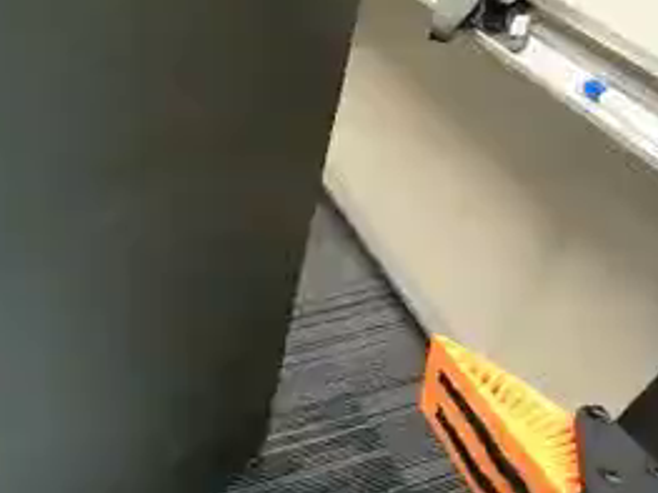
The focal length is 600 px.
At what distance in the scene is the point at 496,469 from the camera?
6.12 inches

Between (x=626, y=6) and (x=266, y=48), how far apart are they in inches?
18.20

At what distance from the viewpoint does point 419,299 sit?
131.3 cm

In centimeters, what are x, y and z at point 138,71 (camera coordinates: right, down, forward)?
(-12.6, -11.8, 37.5)

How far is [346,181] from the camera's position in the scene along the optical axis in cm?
154.8

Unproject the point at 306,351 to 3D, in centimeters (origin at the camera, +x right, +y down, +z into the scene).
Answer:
(-5.2, 21.0, 122.9)

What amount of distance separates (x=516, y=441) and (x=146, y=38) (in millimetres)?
324

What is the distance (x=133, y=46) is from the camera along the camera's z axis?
0.360 meters

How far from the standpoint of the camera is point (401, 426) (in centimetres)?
115.2

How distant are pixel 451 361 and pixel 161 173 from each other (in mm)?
330

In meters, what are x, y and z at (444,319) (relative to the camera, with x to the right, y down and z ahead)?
(0.218, 0.143, 1.292)

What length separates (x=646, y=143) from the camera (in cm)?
68.8

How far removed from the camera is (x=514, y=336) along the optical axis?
1.159 meters

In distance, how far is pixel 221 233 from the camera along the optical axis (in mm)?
569

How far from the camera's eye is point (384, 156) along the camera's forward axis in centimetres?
141.5
